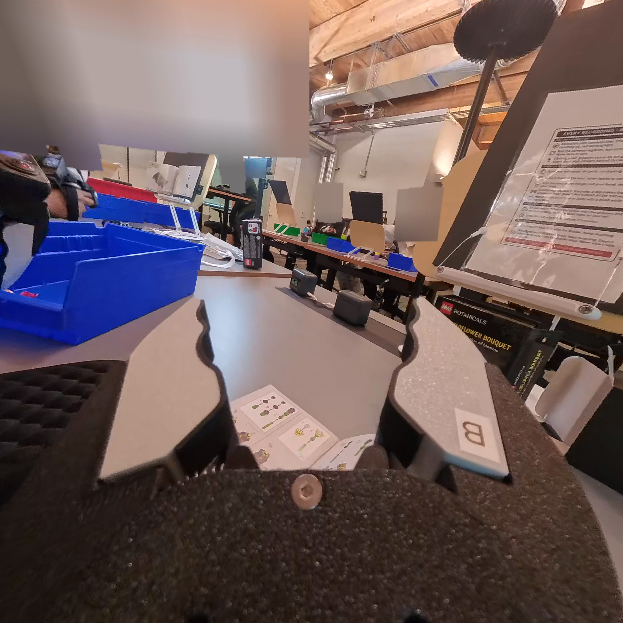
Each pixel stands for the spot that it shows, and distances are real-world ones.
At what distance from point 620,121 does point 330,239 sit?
2231 millimetres

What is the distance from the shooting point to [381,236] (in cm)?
202.4

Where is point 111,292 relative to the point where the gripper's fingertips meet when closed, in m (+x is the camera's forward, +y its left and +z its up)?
(0.181, 0.247, 0.015)

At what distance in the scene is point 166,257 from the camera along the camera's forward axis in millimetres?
412

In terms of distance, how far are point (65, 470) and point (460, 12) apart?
186.17 inches

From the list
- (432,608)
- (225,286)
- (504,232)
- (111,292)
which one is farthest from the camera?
(225,286)

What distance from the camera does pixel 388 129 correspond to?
4.98m

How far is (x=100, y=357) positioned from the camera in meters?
0.29

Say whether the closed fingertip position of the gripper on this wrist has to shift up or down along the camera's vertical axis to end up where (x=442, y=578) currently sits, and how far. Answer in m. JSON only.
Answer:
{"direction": "down", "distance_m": 0.050}

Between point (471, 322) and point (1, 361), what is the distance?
514 millimetres

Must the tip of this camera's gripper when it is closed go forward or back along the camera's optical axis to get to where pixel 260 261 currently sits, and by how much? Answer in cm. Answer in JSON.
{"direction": "forward", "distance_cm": 68.1}

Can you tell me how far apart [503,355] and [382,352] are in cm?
19.2

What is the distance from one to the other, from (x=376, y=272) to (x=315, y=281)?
1428 millimetres

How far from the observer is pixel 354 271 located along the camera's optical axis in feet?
6.99

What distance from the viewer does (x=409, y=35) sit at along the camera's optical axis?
11.097 ft

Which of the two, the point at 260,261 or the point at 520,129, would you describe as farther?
the point at 260,261

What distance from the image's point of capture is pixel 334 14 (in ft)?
11.09

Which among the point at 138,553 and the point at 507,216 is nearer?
the point at 138,553

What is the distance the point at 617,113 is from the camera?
1.140ft

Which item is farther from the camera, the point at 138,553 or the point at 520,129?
the point at 520,129

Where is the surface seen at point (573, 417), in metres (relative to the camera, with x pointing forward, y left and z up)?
(0.319, -0.320, -0.130)

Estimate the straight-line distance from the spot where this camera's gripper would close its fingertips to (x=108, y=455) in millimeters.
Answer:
105

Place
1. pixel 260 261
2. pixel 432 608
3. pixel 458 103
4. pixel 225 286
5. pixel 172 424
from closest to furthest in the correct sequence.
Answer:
pixel 432 608 → pixel 172 424 → pixel 225 286 → pixel 260 261 → pixel 458 103

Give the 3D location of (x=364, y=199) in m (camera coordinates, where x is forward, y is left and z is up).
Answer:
(1.985, -0.400, 0.849)

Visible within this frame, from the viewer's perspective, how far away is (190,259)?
48.3cm

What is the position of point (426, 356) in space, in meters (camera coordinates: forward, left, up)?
(0.088, -0.039, -0.015)

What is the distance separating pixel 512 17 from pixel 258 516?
1.94 m
